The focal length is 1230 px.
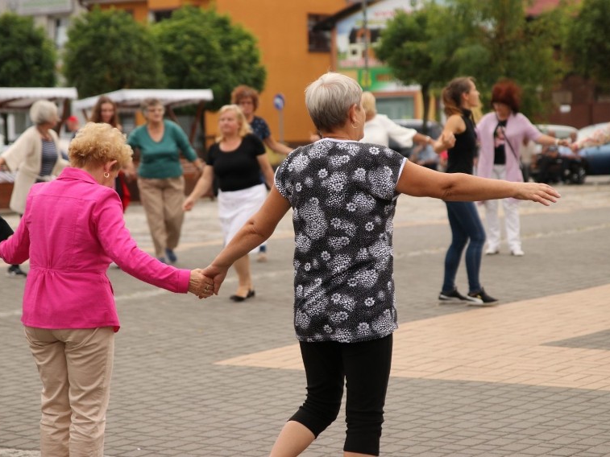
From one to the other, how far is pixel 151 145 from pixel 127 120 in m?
31.2

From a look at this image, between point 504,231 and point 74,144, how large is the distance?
47.4 ft

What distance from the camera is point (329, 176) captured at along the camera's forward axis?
173 inches

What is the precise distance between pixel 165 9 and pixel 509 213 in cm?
4434

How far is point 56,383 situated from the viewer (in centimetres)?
487

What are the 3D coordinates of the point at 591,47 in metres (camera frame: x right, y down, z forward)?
(9.29, -5.89, 39.87)

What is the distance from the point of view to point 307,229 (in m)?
4.45

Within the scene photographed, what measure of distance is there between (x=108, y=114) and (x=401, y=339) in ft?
20.4

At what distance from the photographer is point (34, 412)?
22.4 feet

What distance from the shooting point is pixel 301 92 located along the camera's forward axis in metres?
59.3

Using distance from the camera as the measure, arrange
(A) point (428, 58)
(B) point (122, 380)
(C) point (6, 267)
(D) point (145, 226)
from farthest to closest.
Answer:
(A) point (428, 58) > (D) point (145, 226) > (C) point (6, 267) > (B) point (122, 380)

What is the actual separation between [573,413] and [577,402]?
0.26 meters

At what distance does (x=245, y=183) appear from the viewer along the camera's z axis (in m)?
11.4

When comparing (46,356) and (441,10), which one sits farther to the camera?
(441,10)

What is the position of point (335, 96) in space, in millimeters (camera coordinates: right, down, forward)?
(110, -473, 4418)

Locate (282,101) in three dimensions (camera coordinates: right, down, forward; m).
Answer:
(-0.78, -4.39, 42.56)

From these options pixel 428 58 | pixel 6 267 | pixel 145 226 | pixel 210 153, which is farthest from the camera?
pixel 428 58

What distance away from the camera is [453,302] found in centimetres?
1063

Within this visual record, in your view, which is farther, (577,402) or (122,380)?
(122,380)

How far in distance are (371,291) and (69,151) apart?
1.41 m

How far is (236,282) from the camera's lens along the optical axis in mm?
12844

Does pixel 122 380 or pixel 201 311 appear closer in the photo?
pixel 122 380

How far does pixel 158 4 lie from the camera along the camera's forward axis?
56783 mm
